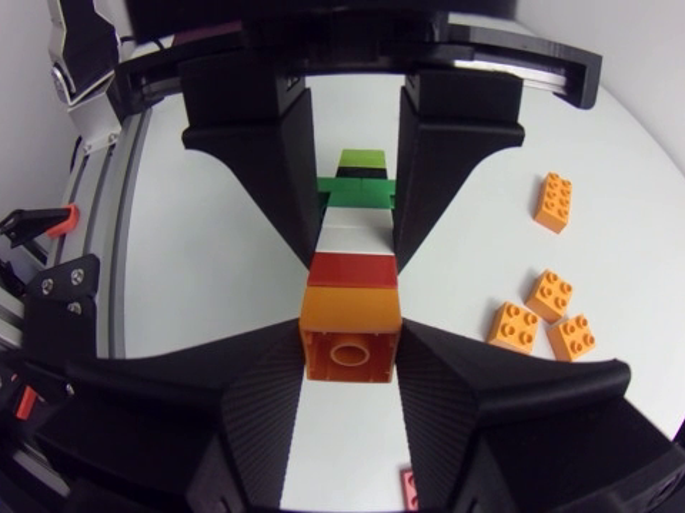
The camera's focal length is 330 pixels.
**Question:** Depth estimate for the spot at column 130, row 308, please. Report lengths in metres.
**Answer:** 0.230 m.

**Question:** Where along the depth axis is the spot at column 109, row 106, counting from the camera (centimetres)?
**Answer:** 26.3 cm.

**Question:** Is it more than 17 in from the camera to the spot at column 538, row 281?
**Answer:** No.

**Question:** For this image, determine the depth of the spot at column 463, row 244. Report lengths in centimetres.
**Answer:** 26.3 cm.

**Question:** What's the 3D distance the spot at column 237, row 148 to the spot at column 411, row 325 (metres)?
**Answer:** 0.074 m.

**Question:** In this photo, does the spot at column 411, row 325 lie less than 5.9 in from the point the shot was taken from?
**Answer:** Yes.

